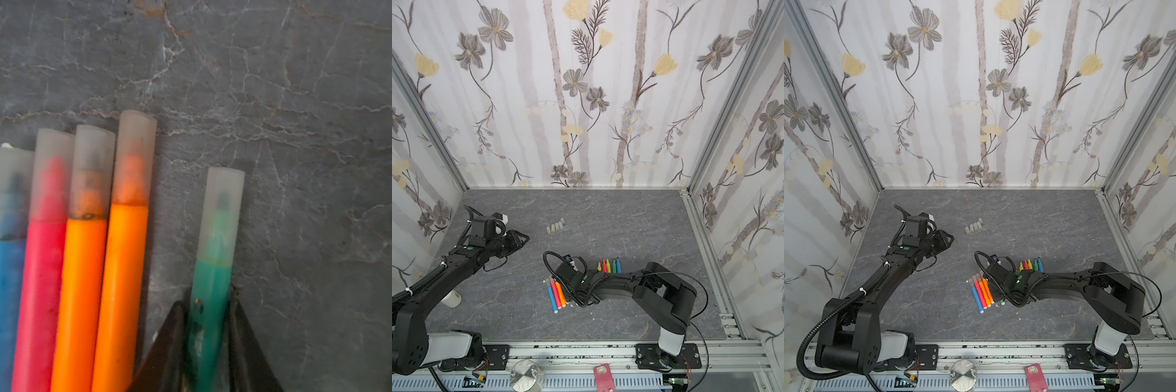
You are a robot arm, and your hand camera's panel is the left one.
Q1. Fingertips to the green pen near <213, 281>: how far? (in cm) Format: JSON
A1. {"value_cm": 2.0}

